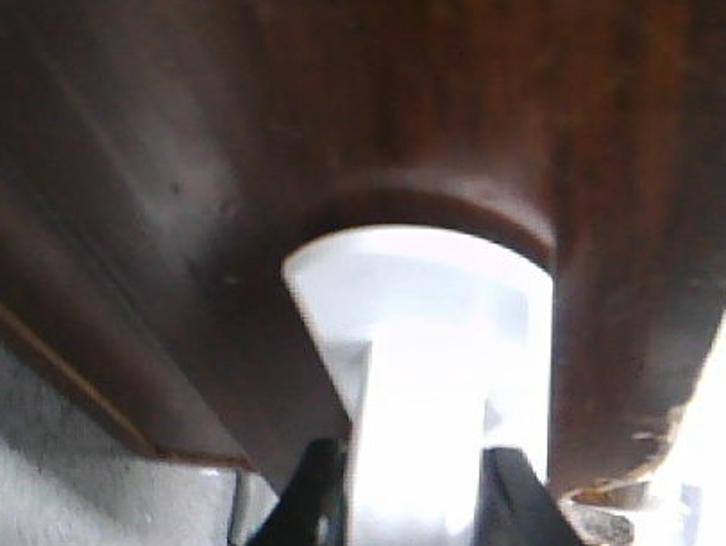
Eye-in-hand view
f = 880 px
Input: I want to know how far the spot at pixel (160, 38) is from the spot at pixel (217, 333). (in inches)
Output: 2.3 in
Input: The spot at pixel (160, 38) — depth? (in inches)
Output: 3.4 in
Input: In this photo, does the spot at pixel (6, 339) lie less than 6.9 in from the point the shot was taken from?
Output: Nope
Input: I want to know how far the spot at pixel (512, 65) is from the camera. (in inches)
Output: 3.2 in
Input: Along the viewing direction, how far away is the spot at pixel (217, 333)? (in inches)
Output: 5.3 in
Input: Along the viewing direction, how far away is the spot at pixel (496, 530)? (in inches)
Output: 3.7 in
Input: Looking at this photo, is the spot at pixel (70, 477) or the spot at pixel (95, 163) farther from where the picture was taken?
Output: The spot at pixel (70, 477)
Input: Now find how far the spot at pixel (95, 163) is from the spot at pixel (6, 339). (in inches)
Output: 6.0 in
